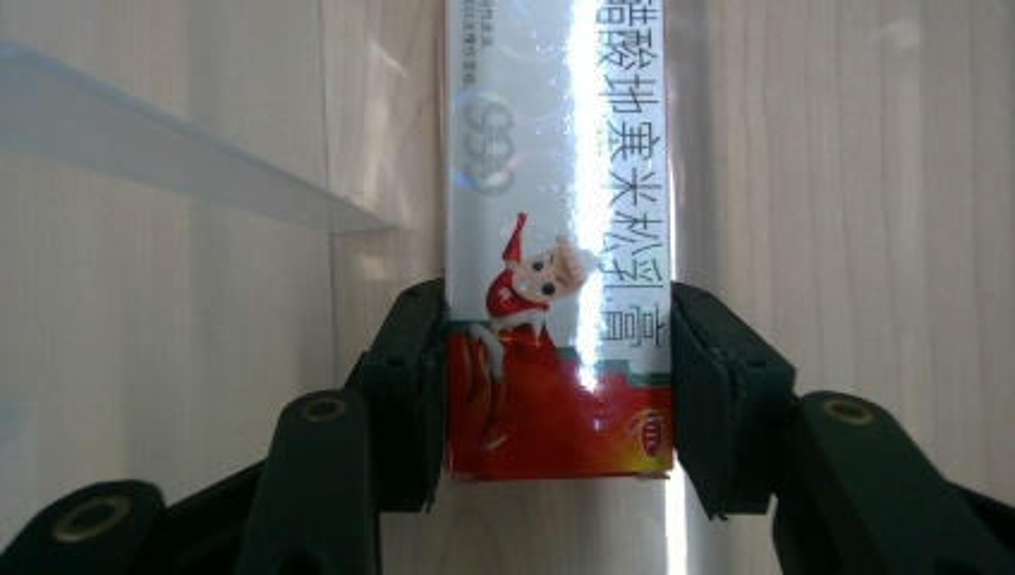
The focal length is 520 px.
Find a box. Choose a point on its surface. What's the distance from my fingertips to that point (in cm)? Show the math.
Where the fingertips would meet: pixel (547, 327), depth ≈ 11.2 cm
Box: pixel (554, 113), depth ≈ 9.3 cm
Forward = object depth − fingertip depth = 9.3 − 11.2 = -1.9 cm
Right of the fingertips ≈ 0.0 cm
Down from the fingertips ≈ -4.0 cm
Total distance = √(forward² + right² + down²) = √((-1.9)² + 0.0² + (-4.0)²) = 4.4 cm
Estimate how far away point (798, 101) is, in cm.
11.7
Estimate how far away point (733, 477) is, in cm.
7.6
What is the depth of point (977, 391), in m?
0.116
